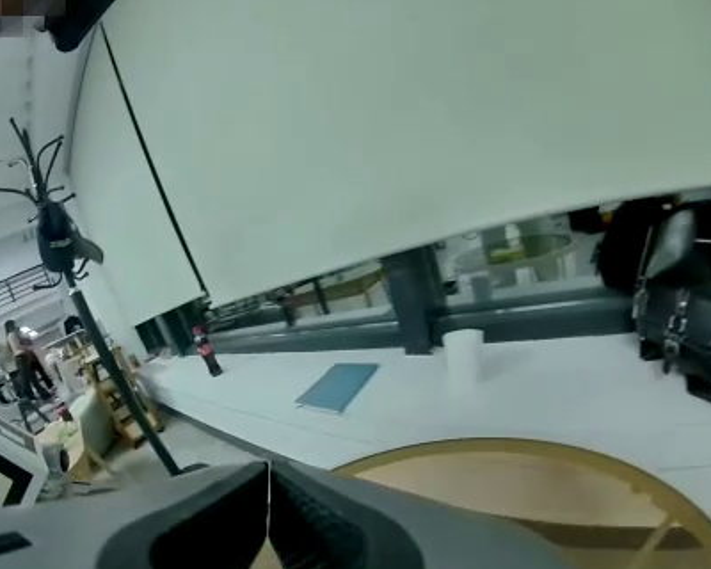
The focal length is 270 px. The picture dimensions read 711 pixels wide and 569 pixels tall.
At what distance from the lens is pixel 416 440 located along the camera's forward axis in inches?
19.10

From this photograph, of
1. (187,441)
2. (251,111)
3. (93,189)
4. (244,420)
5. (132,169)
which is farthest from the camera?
(93,189)

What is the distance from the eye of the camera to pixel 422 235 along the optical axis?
59.6cm

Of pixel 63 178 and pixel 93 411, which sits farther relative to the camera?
pixel 63 178

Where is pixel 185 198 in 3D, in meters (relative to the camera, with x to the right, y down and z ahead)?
(-0.642, -0.371, 0.919)

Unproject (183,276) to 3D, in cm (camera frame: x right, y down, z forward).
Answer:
(-80.4, -6.5, 111.4)

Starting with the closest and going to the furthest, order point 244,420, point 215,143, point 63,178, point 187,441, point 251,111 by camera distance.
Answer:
point 251,111, point 215,143, point 244,420, point 187,441, point 63,178

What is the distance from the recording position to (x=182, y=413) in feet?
4.43

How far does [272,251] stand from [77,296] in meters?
0.75

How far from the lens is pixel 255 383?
0.87 metres

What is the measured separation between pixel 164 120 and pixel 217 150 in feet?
1.22

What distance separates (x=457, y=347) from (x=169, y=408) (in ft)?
6.28

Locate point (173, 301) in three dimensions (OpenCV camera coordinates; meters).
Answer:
(-0.989, 0.064, 1.251)

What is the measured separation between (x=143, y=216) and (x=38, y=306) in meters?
4.01

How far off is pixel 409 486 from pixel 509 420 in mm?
224

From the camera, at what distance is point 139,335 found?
206.8 centimetres

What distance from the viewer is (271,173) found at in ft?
2.35

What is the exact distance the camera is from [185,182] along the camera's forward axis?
89.1 cm

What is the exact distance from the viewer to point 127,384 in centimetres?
72.2

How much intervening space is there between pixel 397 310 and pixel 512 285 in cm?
43.0

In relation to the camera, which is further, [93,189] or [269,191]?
[93,189]

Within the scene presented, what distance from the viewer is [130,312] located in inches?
70.17

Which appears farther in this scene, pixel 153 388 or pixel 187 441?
pixel 153 388
